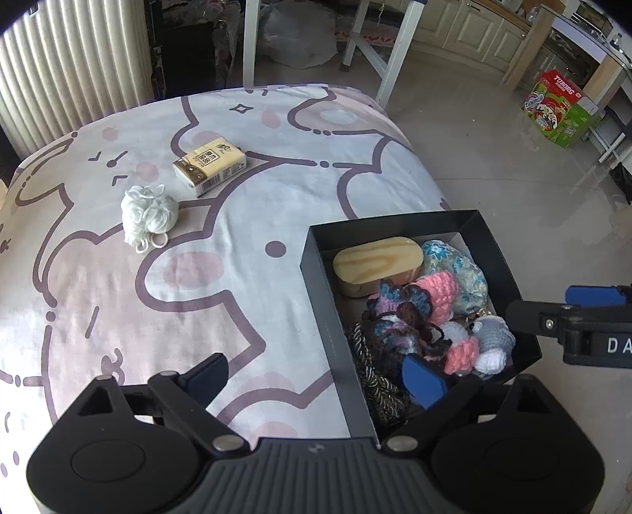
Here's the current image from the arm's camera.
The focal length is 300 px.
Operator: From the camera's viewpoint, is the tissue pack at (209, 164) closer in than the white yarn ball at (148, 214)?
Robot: No
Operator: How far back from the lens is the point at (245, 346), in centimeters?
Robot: Roughly 25.8 cm
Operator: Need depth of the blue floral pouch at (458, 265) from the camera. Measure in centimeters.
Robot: Roughly 29.8 cm
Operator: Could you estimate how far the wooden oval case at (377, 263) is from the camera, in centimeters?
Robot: Roughly 27.6 cm
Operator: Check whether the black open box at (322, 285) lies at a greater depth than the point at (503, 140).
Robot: No
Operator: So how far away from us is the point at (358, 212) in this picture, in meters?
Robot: Roughly 0.339 m
